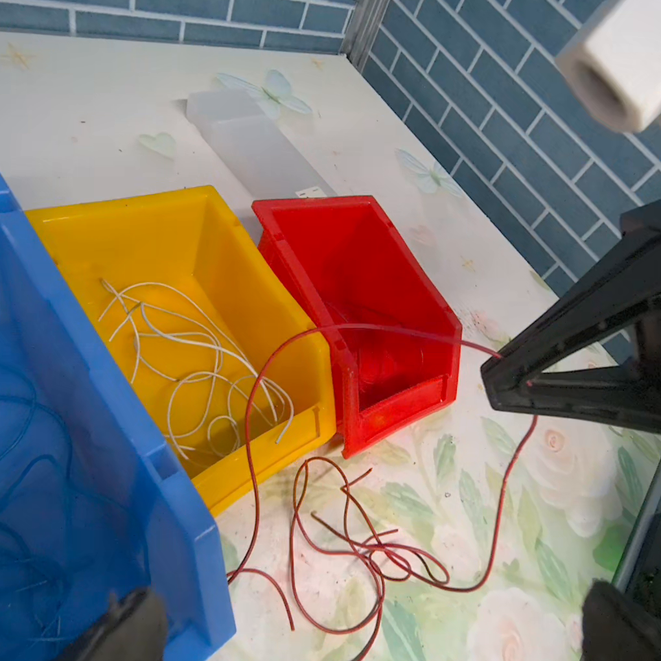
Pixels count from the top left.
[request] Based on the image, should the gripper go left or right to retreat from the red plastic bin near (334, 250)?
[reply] right
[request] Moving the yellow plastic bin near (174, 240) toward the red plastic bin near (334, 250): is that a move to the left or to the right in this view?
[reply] right
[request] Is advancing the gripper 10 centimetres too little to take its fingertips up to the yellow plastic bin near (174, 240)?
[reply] yes
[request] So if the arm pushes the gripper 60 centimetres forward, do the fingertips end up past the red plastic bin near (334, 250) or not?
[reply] yes
